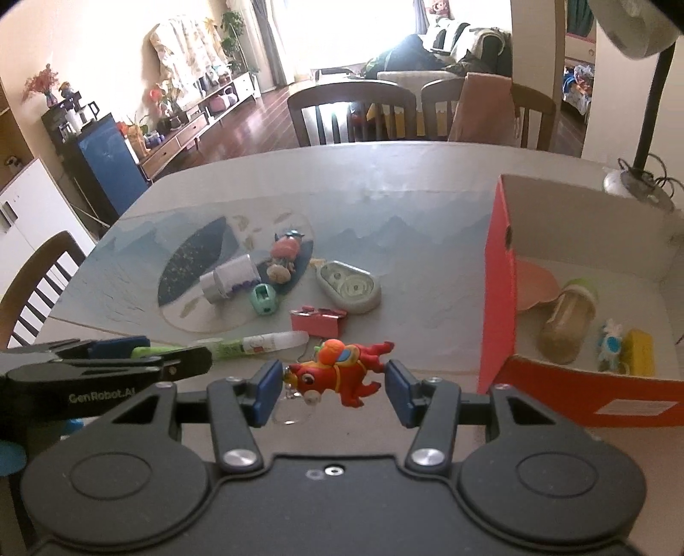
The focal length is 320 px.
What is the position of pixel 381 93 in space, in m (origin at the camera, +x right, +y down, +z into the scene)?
(0.136, -0.602, 0.823)

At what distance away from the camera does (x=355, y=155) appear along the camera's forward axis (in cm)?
54.7

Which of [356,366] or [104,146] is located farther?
[104,146]

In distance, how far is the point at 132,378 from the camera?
0.125 m

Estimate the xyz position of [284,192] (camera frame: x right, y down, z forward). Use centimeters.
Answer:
(-8.7, -16.7, 50.6)

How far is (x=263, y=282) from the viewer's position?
14.98 inches

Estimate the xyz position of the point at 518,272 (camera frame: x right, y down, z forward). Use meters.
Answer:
(0.187, -0.022, 0.290)

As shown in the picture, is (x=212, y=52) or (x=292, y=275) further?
(x=212, y=52)

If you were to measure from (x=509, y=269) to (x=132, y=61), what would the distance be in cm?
353.0

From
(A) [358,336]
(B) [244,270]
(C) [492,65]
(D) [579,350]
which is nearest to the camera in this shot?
(D) [579,350]

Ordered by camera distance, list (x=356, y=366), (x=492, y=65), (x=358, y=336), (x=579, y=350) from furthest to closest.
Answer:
1. (x=492, y=65)
2. (x=358, y=336)
3. (x=579, y=350)
4. (x=356, y=366)

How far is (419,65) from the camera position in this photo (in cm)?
162.7

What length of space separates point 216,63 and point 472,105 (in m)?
3.700

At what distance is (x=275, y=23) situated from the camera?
10.387 ft

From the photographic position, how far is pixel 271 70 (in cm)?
370.2

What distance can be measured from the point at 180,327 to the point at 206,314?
0.038 m

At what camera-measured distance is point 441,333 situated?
29.4 cm

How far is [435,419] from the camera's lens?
0.236 ft

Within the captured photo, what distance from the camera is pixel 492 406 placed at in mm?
78

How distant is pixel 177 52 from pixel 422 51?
254.3 centimetres

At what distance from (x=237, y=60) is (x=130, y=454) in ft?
15.359

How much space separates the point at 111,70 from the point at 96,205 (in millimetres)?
1343

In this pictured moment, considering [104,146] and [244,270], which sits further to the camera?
[104,146]
